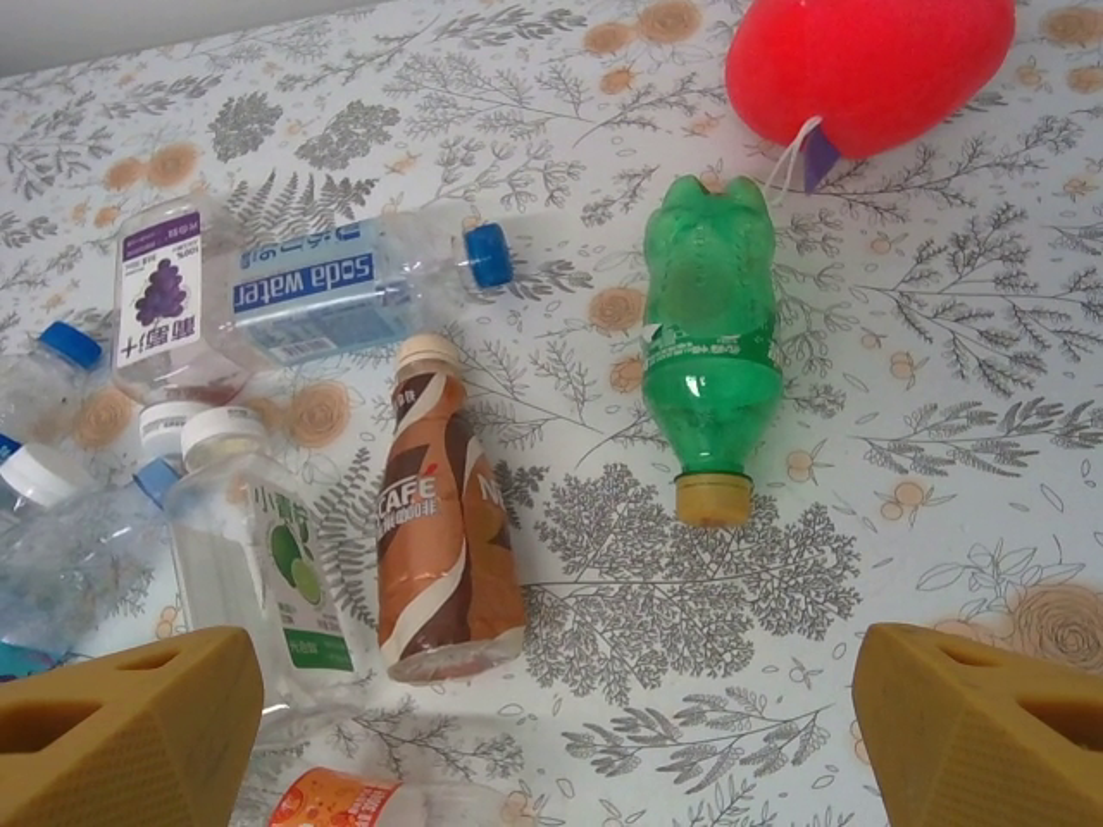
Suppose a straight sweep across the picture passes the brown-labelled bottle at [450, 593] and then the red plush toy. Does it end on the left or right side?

Right

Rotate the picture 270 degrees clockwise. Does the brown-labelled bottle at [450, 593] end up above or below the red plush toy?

Below

